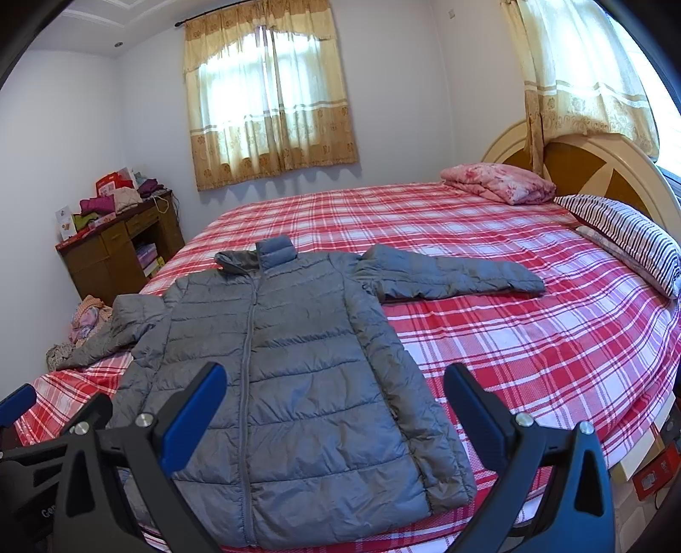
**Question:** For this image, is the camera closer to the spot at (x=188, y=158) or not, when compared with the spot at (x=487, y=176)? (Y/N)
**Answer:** N

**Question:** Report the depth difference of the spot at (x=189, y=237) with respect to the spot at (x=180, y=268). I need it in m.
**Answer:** 1.57 m

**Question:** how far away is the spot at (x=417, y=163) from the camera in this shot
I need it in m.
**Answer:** 2.07 m

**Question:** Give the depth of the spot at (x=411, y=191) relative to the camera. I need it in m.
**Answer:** 1.20 m

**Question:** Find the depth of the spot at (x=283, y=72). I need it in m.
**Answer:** 1.56 m

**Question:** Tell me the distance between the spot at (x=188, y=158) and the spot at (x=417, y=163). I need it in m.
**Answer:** 2.06 m

